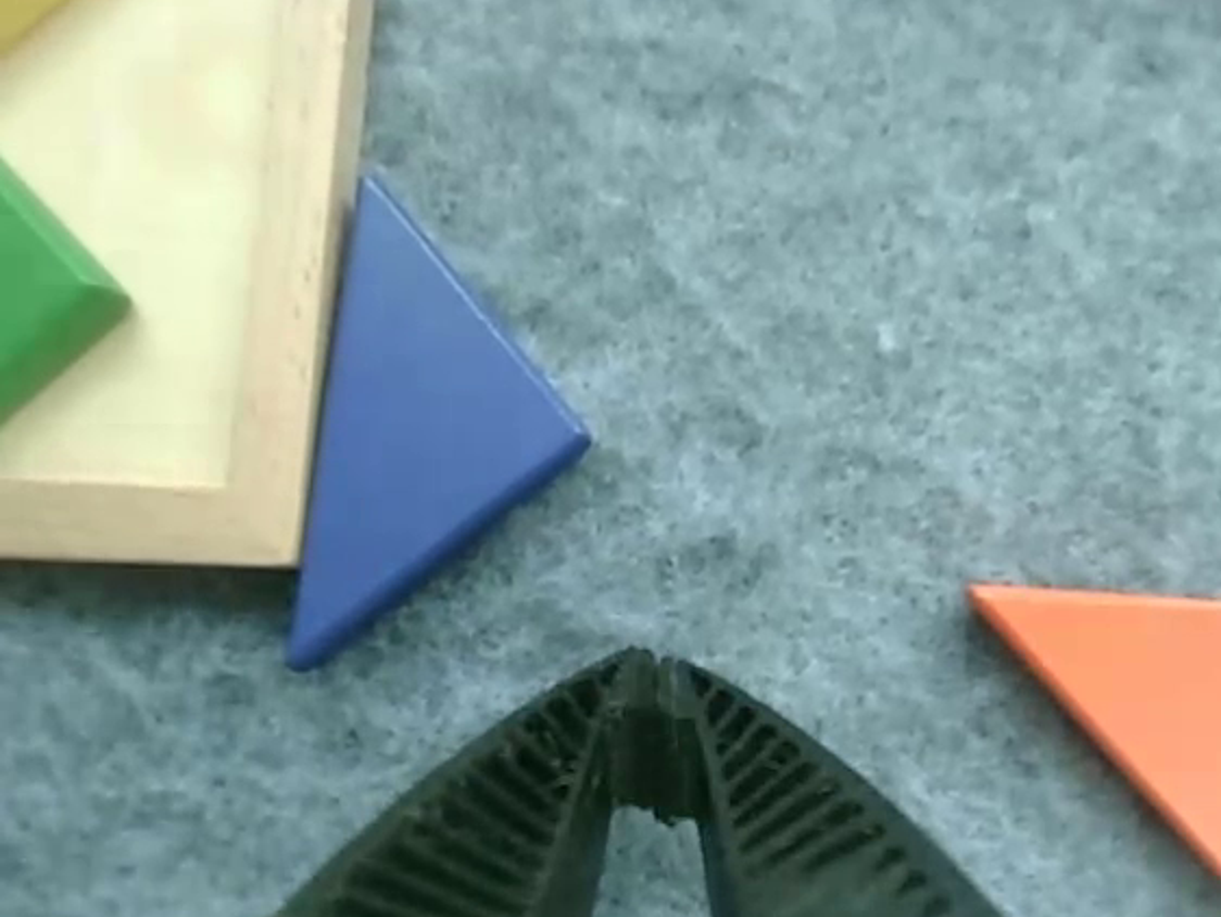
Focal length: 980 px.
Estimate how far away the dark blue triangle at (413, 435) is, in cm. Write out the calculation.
True size ≈ 3.2 cm
Edge pixels: (323, 422), (572, 460)
Size in the image = √((572 − 323)² + (460 − 422)²) = 252 px
Distance = focal length × true size / size in the image = 980 × 3.2 / 252 = 12.4 cm
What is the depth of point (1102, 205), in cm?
14.2
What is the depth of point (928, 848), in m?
0.092
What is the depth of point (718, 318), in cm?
13.8
